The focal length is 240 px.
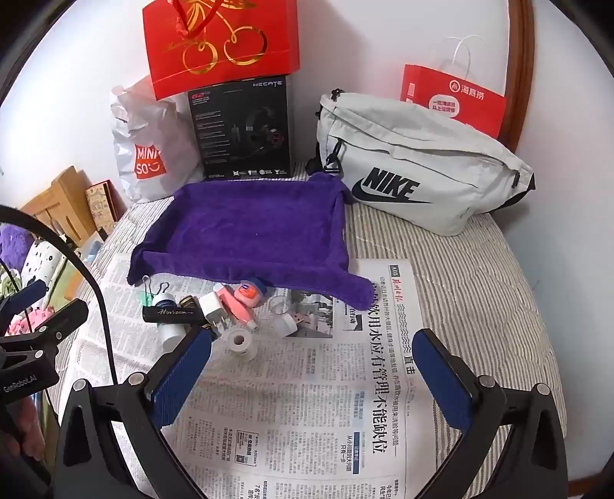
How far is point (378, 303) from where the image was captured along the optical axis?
0.956ft

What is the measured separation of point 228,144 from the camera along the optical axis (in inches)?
17.38

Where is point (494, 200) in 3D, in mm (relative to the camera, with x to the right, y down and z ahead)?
(312, -103, 303)

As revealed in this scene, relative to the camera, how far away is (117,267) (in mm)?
335

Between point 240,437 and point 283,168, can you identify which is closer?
point 240,437

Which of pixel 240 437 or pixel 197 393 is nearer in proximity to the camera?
pixel 240 437

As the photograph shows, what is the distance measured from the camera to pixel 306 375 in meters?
0.229

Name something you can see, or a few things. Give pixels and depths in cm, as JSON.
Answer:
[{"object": "newspaper", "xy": [292, 415], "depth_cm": 20.3}, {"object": "pink tube", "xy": [242, 307], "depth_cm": 28.1}, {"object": "tape roll", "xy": [240, 342], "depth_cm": 24.2}]

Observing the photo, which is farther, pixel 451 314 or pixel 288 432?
pixel 451 314

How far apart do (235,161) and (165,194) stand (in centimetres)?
19.0

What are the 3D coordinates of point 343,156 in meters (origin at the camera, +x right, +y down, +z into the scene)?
(0.055, -0.180, 0.375)

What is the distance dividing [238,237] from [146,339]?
21.8 centimetres

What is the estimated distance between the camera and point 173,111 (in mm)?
379

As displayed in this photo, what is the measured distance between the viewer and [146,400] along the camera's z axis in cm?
5.4

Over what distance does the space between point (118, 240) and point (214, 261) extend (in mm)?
318

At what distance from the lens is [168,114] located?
1.178 feet

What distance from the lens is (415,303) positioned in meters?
0.286

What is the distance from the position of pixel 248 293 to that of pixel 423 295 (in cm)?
23.5
